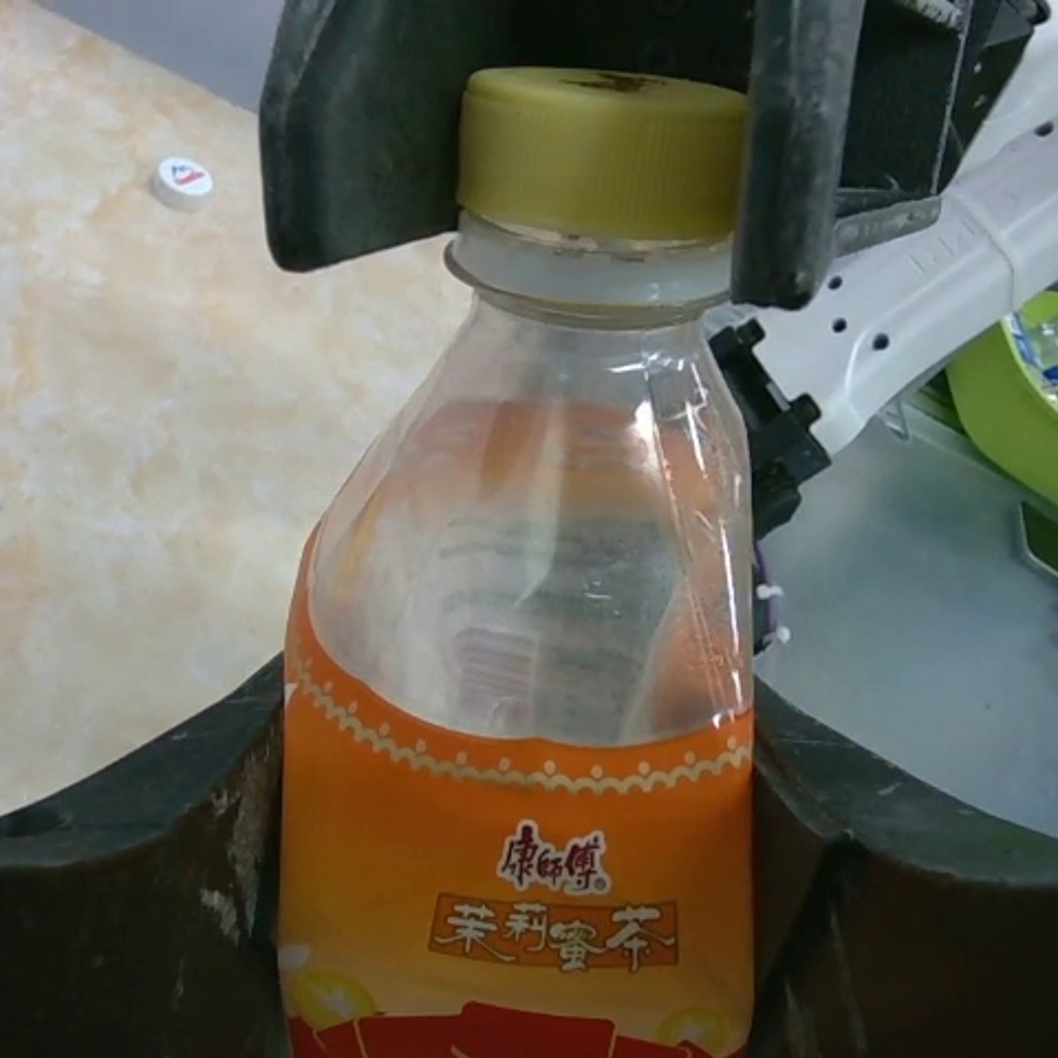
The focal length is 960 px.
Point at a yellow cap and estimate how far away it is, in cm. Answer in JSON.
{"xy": [598, 153], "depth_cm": 8.5}
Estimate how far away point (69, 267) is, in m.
0.484
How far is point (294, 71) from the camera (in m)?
0.070
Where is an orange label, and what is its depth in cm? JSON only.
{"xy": [514, 904], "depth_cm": 9.0}
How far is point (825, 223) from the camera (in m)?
0.068
